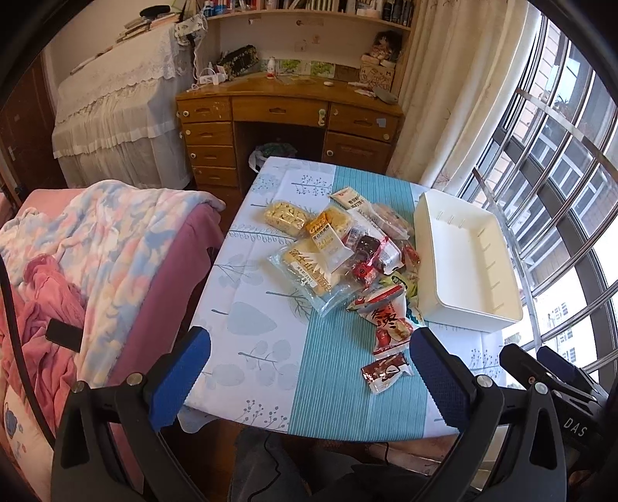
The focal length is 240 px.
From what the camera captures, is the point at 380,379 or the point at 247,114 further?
the point at 247,114

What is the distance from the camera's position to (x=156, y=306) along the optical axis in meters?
0.58

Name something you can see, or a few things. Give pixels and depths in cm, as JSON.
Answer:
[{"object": "small table", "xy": [266, 320], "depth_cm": 39.7}, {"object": "patterned blanket", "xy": [107, 239], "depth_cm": 59.8}]

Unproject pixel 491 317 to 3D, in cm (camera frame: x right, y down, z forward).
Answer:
(33.9, 10.2, 33.3)

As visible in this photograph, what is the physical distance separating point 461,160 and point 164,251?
35.18 inches

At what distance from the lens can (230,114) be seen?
3.346 feet

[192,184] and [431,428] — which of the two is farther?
[192,184]

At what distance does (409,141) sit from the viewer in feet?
2.62

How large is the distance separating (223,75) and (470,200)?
1.44 meters

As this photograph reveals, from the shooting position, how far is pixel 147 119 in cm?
93.1

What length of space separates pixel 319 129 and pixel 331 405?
123.9 cm

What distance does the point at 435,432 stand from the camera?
29.2 centimetres

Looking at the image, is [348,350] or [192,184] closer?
[348,350]

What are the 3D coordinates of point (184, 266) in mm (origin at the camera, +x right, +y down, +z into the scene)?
(-399, 14, 701)

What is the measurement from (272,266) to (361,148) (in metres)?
0.93

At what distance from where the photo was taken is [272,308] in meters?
0.41

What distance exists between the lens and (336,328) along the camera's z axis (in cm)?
39.8

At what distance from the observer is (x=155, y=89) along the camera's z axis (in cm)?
83.5
